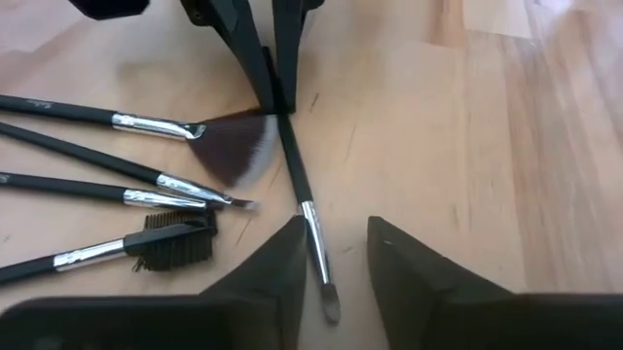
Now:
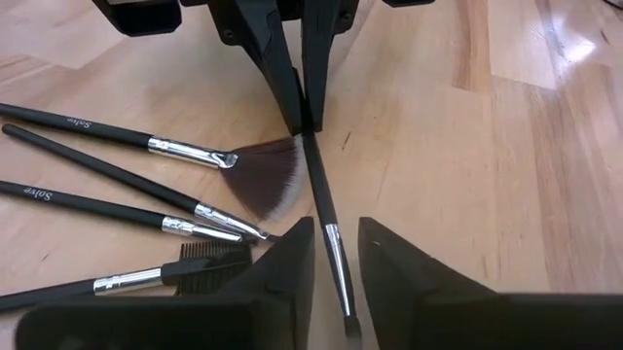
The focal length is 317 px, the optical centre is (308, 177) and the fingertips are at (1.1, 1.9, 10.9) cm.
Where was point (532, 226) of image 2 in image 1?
[503, 173]
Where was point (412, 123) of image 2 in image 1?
[382, 82]
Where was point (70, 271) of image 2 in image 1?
[31, 250]
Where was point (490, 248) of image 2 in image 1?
[460, 198]
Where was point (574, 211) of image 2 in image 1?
[546, 156]
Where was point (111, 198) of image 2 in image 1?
[71, 176]
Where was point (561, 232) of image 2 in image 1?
[532, 178]
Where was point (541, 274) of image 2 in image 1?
[512, 221]
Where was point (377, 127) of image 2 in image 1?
[345, 86]
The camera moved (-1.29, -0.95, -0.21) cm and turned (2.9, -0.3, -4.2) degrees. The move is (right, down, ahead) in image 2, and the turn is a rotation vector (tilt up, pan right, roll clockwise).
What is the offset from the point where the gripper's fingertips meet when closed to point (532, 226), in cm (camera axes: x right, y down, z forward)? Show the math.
Match in image 1: (503, 173)
Lens distortion: small
With the camera's turn undone = (503, 173) rotated by (-2.9, 0.3, 4.2) degrees = (505, 203)
Shift in x = 505 - 532 = -27 px
Pixels from centre = 505 - 308 = 197 px
Depth = (focal length × move right - pixels from centre × move ahead) / shift = (317 × (-1.29) - 197 × (-0.21)) / (-27) = (-408.93 - (-41.37)) / (-27) = -367.56 / (-27) = 13.6 cm
Right of the camera = (x - centre x) × depth / focal length = (532 - 308) × 13.6 / 317 = 9.6 cm
Down from the camera = (y - centre y) × depth / focal length = (226 - 177) × 13.6 / 317 = 2.1 cm
Offset = (right, down, depth) - fingertips = (9.6, 2.1, 13.6) - (1.1, 1.9, 10.9) = (8.5, 0.2, 2.7) cm
Between the fingers? no
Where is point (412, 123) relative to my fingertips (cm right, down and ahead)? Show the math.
Match in image 1: (382, 82)
Lens distortion: small
With the camera's turn undone = (382, 82) rotated by (-2.9, 0.3, 4.2) degrees = (389, 105)
Shift in x = 389 - 412 = -23 px
Pixels from centre = 389 - 308 = 81 px
Depth = (focal length × move right - pixels from centre × move ahead) / shift = (317 × (-1.29) - 81 × (-0.21)) / (-23) = (-408.93 - (-17.01)) / (-23) = -391.92 / (-23) = 17.0 cm
Right of the camera = (x - centre x) × depth / focal length = (412 - 308) × 17.0 / 317 = 5.6 cm
Down from the camera = (y - centre y) × depth / focal length = (123 - 177) × 17.0 / 317 = -2.9 cm
Offset = (right, down, depth) - fingertips = (5.6, -2.9, 17.0) - (1.1, 1.9, 10.9) = (4.5, -4.8, 6.1) cm
Between the fingers? no
